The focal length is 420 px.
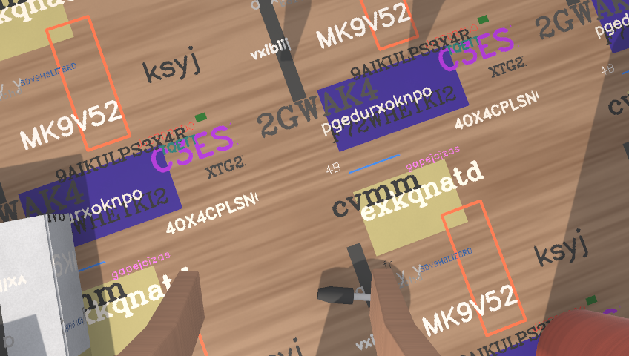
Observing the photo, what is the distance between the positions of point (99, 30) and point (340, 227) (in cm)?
18.7

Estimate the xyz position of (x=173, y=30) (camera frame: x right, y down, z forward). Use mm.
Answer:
(-86, -89, 254)

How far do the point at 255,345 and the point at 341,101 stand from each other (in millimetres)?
155

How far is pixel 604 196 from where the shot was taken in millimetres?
260

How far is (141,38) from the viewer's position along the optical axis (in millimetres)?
253

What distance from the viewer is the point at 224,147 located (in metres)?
0.251

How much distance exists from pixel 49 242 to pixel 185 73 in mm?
120

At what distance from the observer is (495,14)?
0.865 feet

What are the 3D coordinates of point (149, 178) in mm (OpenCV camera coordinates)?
(-98, 0, 248)

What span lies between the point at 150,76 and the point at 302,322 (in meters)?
0.173

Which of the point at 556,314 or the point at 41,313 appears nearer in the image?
the point at 41,313

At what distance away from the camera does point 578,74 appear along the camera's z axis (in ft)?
0.866

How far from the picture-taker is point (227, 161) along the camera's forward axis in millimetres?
251

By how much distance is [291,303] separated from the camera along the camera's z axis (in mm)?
248

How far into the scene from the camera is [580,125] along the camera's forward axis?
0.262 metres

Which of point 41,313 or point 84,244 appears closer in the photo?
point 41,313
